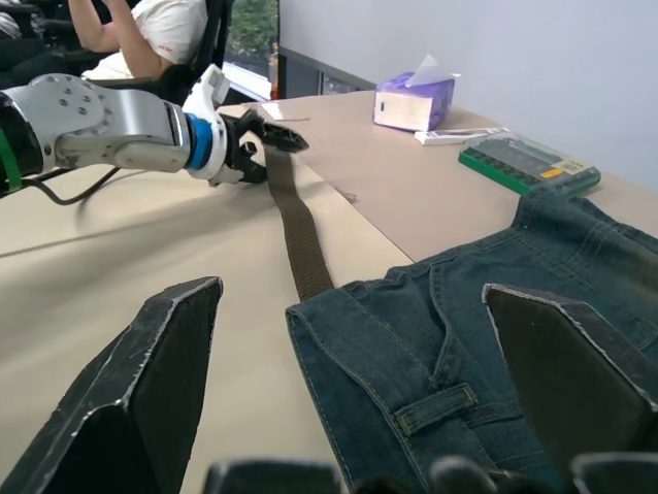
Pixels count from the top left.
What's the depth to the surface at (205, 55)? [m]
Somewhere near 1.28 metres.
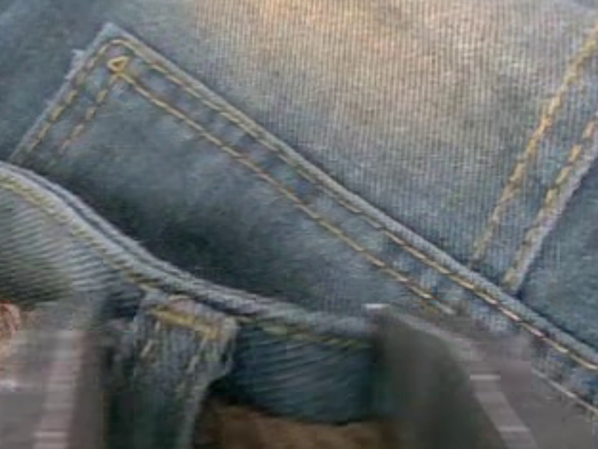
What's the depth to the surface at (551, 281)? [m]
Somewhere near 0.12 metres.
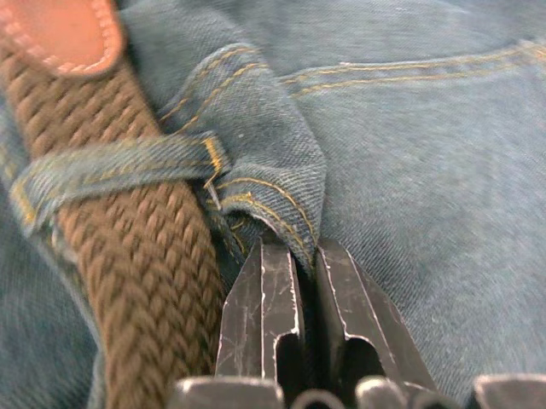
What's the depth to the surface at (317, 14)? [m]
Somewhere near 0.13 metres.
